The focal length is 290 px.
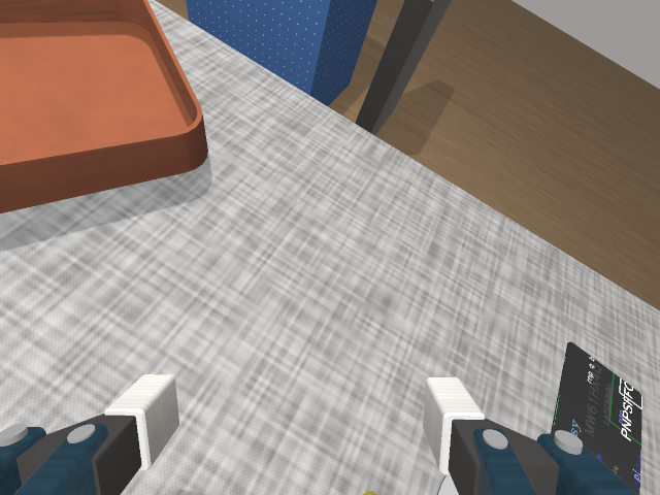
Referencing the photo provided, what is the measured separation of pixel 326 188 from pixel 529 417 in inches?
6.85

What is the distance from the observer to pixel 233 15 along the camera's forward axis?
116.7 centimetres

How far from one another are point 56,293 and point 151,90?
0.133m

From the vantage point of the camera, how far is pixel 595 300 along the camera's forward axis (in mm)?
208

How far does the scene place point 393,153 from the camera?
0.728 feet

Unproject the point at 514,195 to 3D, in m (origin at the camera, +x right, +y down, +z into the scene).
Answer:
(1.067, -0.302, 1.685)

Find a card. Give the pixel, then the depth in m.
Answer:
[600, 414], 0.168 m

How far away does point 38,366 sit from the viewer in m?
0.114

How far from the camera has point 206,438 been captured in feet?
0.386

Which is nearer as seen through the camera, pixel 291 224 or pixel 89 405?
pixel 89 405

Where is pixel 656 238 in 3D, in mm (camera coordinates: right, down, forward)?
(2091, -56, 1862)

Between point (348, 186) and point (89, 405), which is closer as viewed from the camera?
point (89, 405)

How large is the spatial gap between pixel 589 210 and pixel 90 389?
7.945 ft

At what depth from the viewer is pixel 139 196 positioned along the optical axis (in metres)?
0.155

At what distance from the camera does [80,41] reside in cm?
18.7

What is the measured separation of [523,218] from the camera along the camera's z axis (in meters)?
1.618

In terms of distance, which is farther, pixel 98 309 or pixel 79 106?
pixel 79 106

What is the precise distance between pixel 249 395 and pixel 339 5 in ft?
4.302
